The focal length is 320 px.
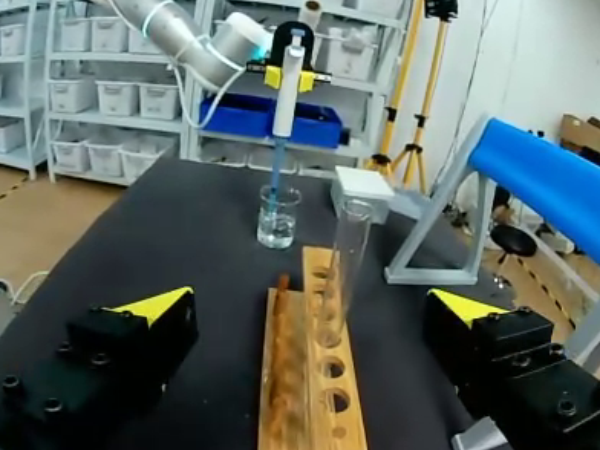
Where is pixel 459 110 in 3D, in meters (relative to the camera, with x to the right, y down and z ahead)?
(1.321, -0.909, 2.306)

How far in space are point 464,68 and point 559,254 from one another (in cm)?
188.4

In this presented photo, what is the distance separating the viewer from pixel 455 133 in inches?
94.70

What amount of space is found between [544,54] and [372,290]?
3.133 metres

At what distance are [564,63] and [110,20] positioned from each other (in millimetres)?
3863

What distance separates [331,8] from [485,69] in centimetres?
153.9

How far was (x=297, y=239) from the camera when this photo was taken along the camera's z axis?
544 mm

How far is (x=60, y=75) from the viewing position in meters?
1.901

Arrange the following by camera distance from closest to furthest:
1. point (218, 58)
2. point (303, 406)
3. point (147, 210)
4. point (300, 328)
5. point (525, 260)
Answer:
point (303, 406), point (300, 328), point (147, 210), point (218, 58), point (525, 260)

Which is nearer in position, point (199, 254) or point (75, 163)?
point (199, 254)

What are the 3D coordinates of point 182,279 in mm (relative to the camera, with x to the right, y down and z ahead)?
(-154, 75, 405)

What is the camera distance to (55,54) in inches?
58.65

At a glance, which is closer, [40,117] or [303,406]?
[303,406]

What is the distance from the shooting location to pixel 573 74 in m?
2.113

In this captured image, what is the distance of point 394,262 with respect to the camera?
1.537 ft

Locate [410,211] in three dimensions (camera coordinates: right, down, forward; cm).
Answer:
(22.3, -2.3, 62.6)

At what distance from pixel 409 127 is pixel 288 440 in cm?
248.9

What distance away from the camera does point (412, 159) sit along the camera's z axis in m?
2.035

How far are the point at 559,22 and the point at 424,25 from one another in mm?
1610

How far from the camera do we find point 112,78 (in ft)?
6.665

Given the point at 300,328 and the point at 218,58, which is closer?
the point at 300,328

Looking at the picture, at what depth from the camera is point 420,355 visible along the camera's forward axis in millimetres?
345

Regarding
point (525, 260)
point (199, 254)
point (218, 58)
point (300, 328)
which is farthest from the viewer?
point (525, 260)
